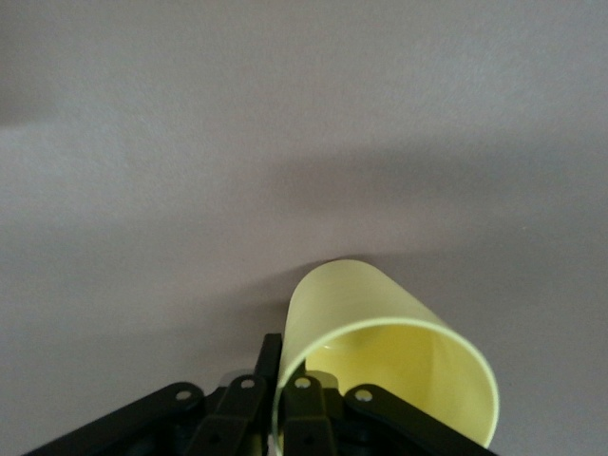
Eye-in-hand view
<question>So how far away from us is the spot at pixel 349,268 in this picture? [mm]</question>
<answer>185</answer>
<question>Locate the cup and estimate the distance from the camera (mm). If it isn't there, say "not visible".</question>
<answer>380,323, 120 millimetres</answer>
